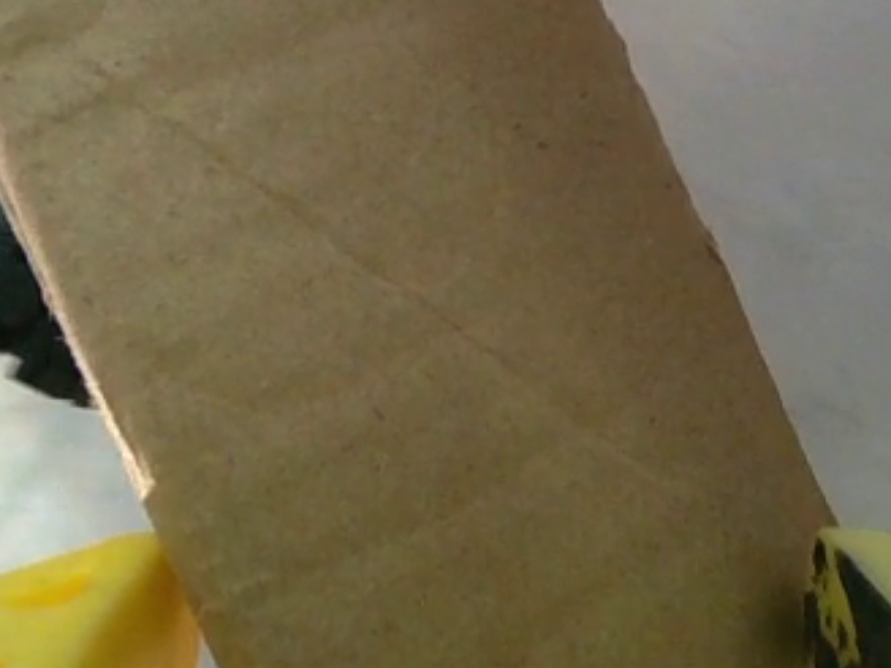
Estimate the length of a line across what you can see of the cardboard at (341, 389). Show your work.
Actual span ≈ 5.3 cm
Endpoints: (138, 479), (702, 231)
Span in pixels = √((702 − 138)² + (479 − 231)²) = 616 px
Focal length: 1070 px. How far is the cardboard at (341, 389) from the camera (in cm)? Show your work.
Distance = focal length × actual span / span in pixels = 1070 × 5.3 / 616 = 9.2 cm
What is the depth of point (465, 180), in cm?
9.2
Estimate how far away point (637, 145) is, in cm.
9.8
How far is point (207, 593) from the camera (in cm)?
8.1
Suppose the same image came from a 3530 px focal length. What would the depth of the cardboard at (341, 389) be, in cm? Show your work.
Distance = focal length × actual span / span in pixels = 3530 × 5.3 / 616 = 30.4 cm
